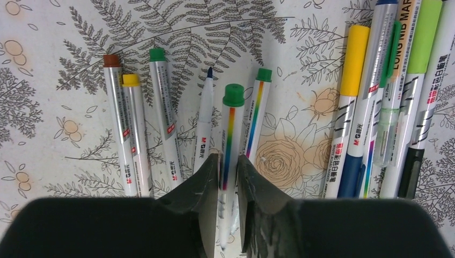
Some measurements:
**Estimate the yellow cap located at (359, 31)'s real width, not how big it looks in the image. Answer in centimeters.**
1.1 centimeters

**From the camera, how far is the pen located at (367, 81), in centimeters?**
14.0 centimeters

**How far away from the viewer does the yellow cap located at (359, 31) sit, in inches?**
5.4 inches

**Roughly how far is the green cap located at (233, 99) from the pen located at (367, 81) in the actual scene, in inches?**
3.3 inches

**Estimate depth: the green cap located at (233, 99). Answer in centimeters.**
12.2 centimeters

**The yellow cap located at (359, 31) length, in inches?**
1.6 inches

